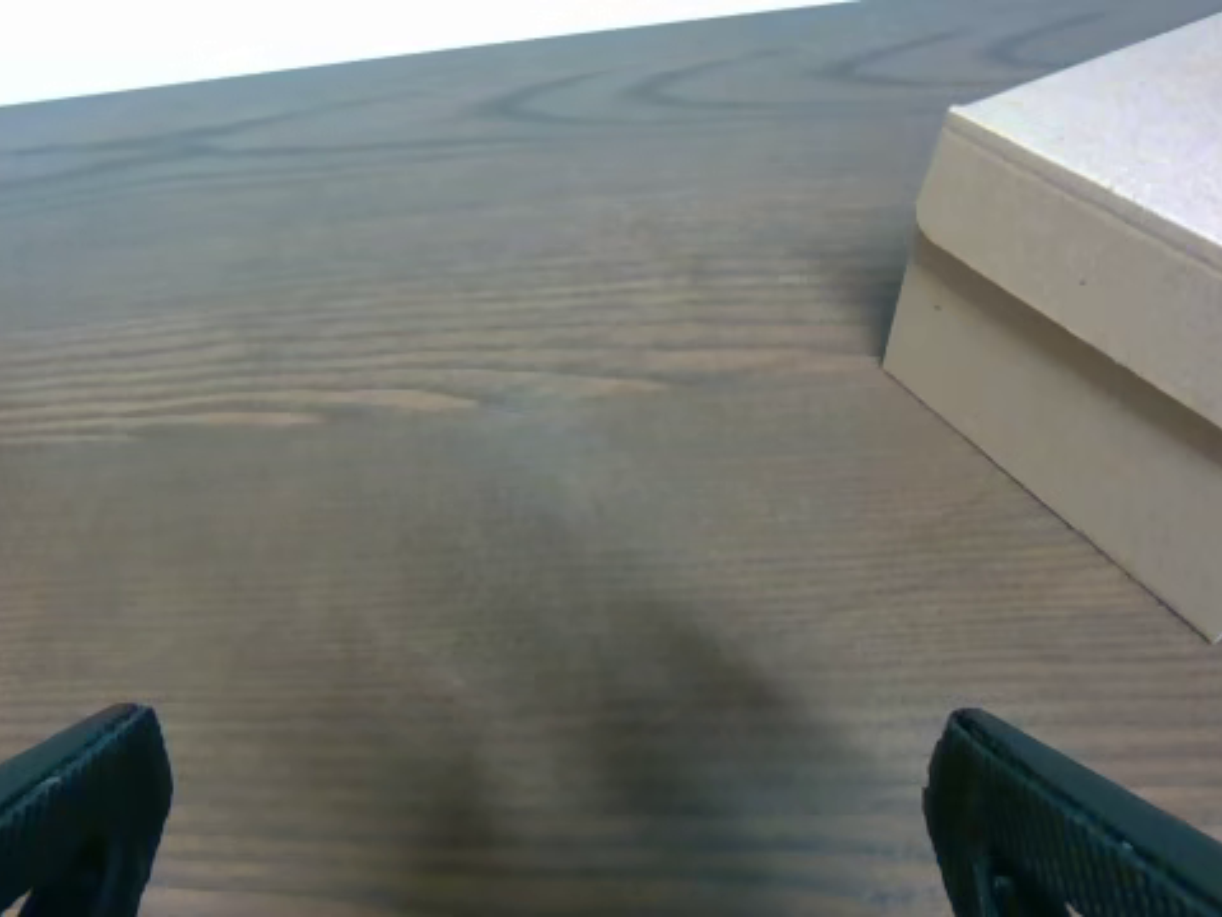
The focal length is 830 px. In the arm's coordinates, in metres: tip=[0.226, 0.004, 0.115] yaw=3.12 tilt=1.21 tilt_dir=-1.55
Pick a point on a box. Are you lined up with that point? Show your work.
Box: at (1121, 329)
Spot straight below the gripper: below the image
Error right in the image ≈ 0.143 m
Error up in the image ≈ 0.126 m
Image right, in the arm's axes = (cos(yaw), sin(yaw)) = (cos(3.12), sin(3.12)) = (-1.000, 0.022)
Image up, in the arm's axes = (-sin(yaw), cos(yaw)) = (-0.022, -1.000)
Move = error right × image right + error up × image up = 0.143 × (-1.000, 0.022) + 0.126 × (-0.022, -1.000) = (-0.146, -0.123) m
New position = tip + move = (0.226, 0.004) + (-0.146, -0.123) = (0.080, -0.119) m
Length of the move = √((-0.146)² + (-0.123)²) = 0.191 m
Lined up (within 0.02 m)? 0.191 ≥ 0.02, so no
